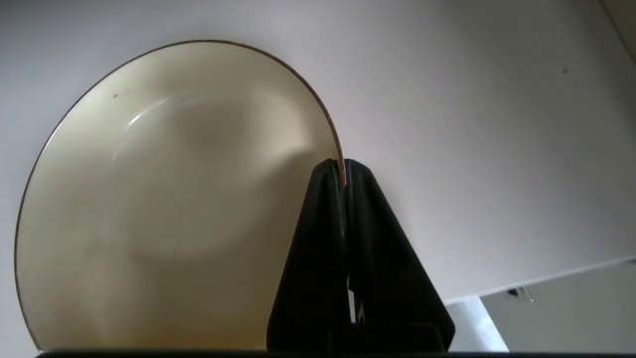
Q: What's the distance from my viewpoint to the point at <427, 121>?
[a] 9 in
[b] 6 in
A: [b] 6 in
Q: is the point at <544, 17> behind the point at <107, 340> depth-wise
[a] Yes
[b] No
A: [a] Yes
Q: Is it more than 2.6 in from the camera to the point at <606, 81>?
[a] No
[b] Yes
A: [b] Yes
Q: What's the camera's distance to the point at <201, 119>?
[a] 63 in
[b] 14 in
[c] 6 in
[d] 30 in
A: [c] 6 in
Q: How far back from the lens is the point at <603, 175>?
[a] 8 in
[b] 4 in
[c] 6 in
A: [c] 6 in
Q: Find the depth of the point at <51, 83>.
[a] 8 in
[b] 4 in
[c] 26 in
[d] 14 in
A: [a] 8 in
